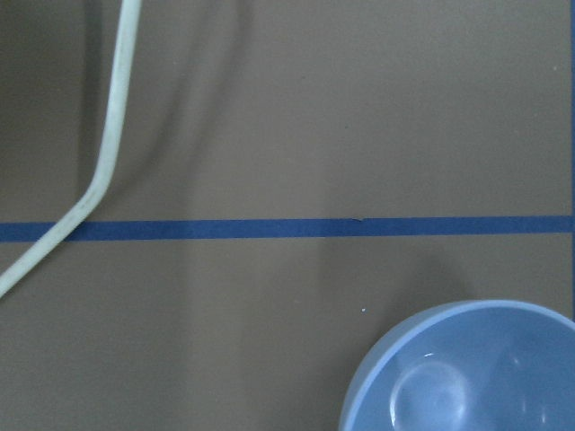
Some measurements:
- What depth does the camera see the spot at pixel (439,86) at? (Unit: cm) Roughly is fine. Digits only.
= 23
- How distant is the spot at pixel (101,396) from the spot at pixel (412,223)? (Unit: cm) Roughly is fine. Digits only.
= 19
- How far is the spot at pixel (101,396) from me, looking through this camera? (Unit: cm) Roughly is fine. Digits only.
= 21
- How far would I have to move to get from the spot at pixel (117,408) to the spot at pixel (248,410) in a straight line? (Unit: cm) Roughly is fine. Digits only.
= 7
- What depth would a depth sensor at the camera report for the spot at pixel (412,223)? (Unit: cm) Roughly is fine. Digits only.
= 23
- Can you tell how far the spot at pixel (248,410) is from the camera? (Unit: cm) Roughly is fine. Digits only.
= 22
